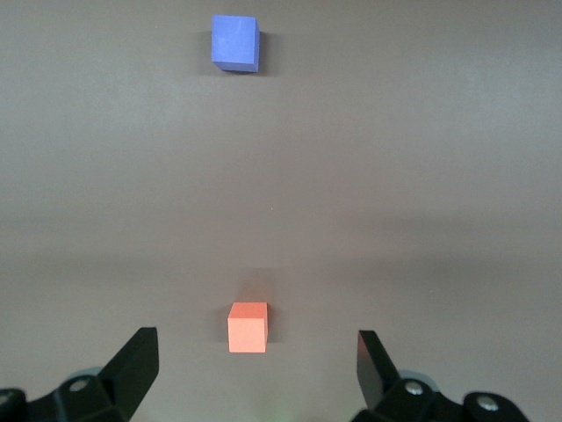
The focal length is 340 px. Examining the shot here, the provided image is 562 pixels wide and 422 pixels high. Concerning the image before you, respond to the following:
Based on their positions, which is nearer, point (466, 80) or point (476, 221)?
point (466, 80)

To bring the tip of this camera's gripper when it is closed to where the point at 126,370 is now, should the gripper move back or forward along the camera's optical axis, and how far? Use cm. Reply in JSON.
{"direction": "back", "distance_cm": 4.5}

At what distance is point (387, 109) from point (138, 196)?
0.433 m

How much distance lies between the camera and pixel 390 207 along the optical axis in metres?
0.566

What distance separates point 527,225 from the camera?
56.8 cm

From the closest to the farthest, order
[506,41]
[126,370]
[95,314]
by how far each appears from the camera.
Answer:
[126,370] → [506,41] → [95,314]

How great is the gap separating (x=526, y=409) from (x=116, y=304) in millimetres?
794

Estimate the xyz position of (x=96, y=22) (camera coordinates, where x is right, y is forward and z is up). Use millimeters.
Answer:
(-287, 517, 292)

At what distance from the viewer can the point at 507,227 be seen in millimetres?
569

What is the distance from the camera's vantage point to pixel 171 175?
56.4 cm

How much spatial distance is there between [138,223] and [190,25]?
0.331 m

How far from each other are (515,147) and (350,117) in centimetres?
27.0

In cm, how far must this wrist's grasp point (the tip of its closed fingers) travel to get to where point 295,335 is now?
48.7

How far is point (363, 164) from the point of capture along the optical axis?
55.3cm

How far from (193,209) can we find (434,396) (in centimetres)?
51.8

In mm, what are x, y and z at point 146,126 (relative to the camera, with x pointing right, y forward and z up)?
(-222, 548, 139)

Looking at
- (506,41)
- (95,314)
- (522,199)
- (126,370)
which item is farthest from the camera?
(95,314)

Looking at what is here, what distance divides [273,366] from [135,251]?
0.329 meters

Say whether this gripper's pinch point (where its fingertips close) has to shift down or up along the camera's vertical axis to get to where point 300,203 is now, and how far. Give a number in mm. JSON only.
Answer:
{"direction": "up", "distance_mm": 74}

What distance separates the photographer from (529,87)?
52.3cm

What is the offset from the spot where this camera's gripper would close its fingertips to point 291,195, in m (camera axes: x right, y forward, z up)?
(0.025, 0.402, 0.088)

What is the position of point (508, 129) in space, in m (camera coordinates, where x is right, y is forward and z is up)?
(0.360, 0.537, 0.132)

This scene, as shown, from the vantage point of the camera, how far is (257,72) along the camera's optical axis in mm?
527

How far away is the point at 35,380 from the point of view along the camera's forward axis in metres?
0.652

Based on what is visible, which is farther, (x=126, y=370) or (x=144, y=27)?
(x=144, y=27)

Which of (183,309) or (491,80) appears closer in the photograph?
(491,80)

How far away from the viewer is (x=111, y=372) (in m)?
0.113
